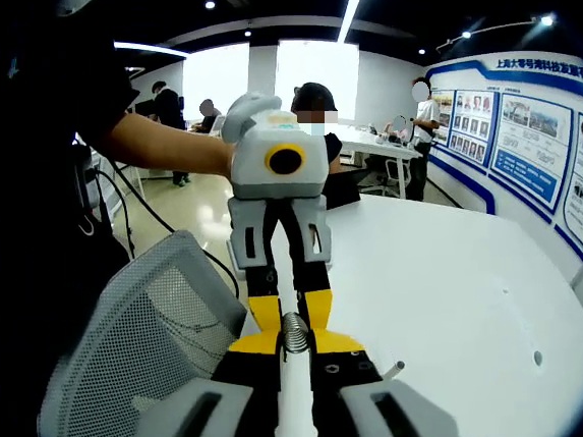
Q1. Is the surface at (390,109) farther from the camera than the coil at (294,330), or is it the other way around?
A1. the surface at (390,109)

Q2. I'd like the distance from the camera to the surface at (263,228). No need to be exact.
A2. 165 millimeters

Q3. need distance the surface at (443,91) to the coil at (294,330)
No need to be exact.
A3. 4487 millimeters

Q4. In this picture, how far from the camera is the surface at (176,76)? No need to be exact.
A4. 3896 millimeters

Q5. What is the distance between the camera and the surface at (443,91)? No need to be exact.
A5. 2680 millimeters

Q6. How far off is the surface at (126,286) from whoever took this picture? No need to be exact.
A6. 176 millimeters

